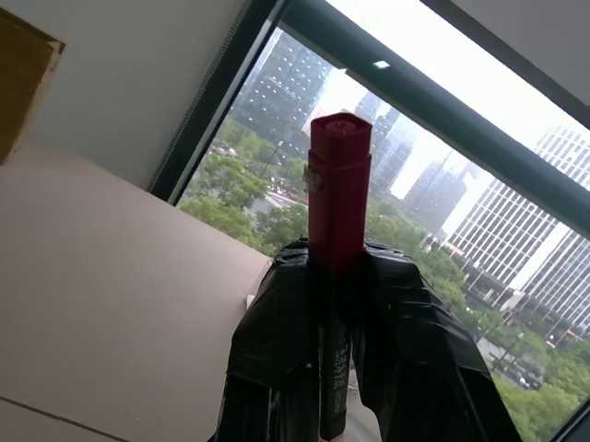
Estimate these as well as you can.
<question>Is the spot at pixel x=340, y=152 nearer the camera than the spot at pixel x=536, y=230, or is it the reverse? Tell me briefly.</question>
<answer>The spot at pixel x=340, y=152, I think.</answer>
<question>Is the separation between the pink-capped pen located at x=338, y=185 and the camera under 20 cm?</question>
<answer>Yes.</answer>
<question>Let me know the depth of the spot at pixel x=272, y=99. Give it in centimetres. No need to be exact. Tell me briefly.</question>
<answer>97 cm or so.</answer>
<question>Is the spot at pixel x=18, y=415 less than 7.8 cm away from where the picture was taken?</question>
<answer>No.</answer>
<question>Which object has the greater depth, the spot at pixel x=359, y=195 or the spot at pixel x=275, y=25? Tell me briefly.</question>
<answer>The spot at pixel x=275, y=25, it's more distant.</answer>
